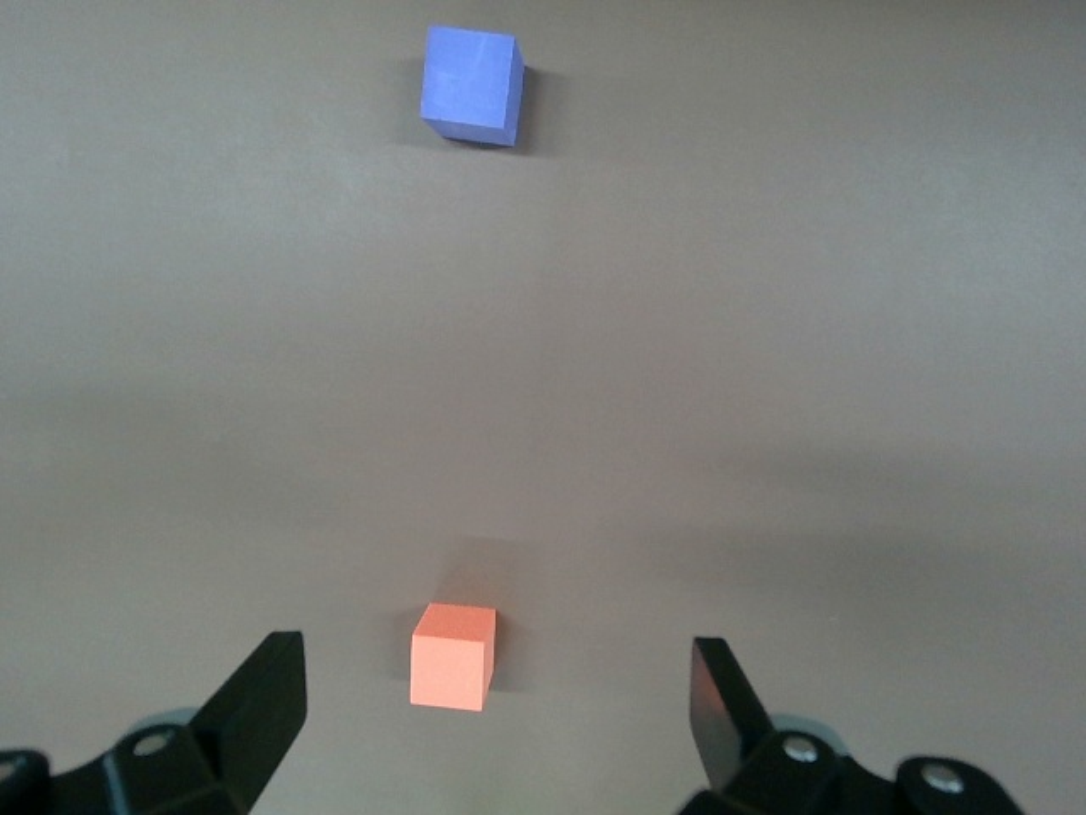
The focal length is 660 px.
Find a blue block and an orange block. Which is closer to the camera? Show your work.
Blue block: pixel (472, 75), depth: about 44.4 cm
Orange block: pixel (453, 635), depth: about 54.0 cm
Depths: 44.4 < 54.0
Answer: blue block
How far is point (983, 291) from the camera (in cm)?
50.6
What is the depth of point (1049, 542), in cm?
54.0
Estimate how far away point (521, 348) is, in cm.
53.9
